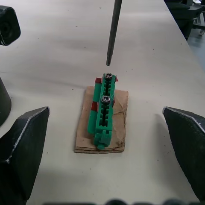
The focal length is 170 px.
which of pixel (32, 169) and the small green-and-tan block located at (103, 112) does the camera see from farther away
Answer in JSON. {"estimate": "small green-and-tan block located at (103, 112)"}
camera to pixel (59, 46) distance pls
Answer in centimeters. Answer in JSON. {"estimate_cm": 16.6}
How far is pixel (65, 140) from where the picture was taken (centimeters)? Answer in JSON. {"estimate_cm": 9.8}
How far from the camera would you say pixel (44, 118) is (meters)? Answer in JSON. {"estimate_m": 0.090}
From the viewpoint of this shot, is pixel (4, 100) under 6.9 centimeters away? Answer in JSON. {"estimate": false}
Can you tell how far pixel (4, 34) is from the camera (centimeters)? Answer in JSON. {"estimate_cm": 6.2}
